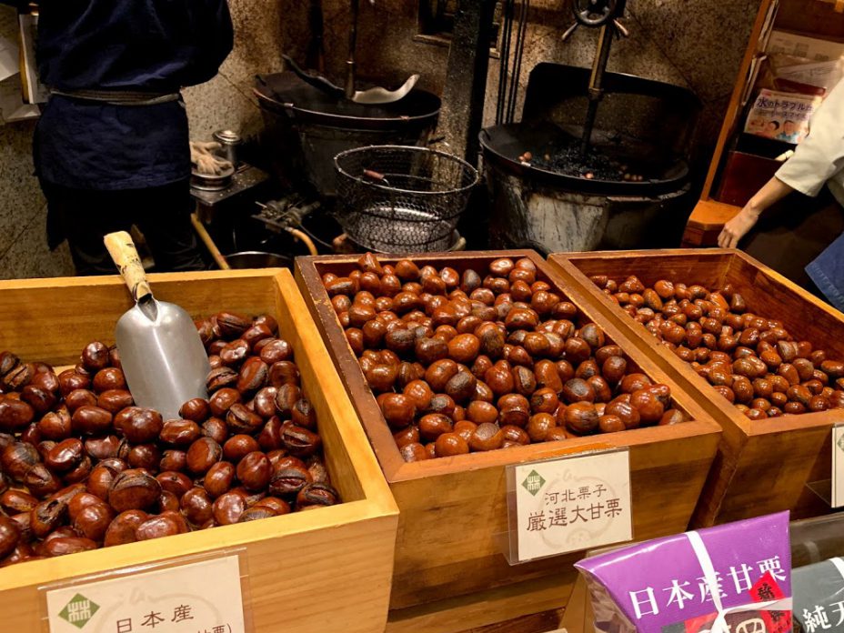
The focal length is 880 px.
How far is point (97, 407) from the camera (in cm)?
90.8
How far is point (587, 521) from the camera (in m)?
0.833
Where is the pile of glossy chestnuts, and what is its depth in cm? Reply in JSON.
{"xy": [487, 359], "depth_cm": 99.5}
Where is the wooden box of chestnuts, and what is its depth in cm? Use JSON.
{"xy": [494, 403], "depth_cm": 96.6}
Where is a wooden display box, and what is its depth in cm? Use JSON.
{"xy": [478, 481], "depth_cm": 80.9}
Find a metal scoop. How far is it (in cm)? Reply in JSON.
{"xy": [155, 341], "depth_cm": 94.3}
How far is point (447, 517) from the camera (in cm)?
82.3
